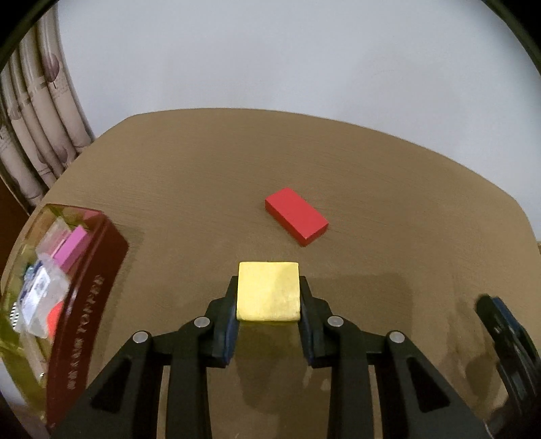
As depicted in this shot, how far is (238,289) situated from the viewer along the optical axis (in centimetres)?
9.7

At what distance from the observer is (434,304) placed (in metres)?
0.152

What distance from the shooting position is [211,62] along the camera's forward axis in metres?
0.312

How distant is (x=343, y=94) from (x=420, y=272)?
12.41 inches

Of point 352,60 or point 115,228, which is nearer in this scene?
point 115,228

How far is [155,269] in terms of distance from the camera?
0.179 meters

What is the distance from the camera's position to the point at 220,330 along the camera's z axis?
7.3 centimetres

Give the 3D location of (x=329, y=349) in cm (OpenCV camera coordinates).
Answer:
(2.2, 4.4, 6.5)

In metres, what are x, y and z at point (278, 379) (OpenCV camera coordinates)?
(0.008, 0.112, 0.125)

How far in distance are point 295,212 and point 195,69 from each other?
40.0 centimetres

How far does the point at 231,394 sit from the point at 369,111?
1.455 feet

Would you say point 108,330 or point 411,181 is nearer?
point 108,330

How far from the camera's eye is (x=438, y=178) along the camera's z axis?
265 mm

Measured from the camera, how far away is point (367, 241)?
19.7 centimetres

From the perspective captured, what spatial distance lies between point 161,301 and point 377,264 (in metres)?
0.205

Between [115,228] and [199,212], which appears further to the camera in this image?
[199,212]

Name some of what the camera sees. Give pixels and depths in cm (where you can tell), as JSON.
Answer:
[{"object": "red block", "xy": [297, 220], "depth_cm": 19.2}, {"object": "curtain", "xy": [37, 135]}, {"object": "plain white wall", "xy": [271, 61], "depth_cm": 29.0}, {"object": "wooden table", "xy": [203, 189], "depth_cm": 24.1}, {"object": "dark red toffee tin", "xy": [85, 297]}, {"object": "yellow block", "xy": [268, 290], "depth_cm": 9.6}]

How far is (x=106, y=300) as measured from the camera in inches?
5.97
